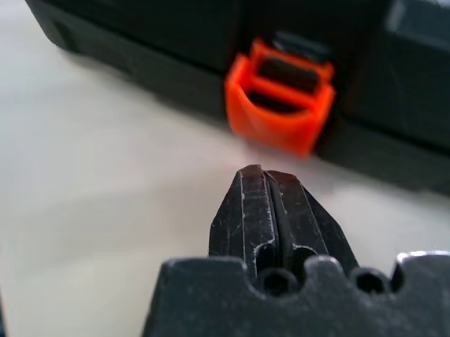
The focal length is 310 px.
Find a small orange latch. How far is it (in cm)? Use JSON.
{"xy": [280, 93], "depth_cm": 9.1}
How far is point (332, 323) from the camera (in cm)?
4.4
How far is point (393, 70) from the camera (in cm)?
7.8
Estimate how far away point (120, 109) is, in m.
0.13
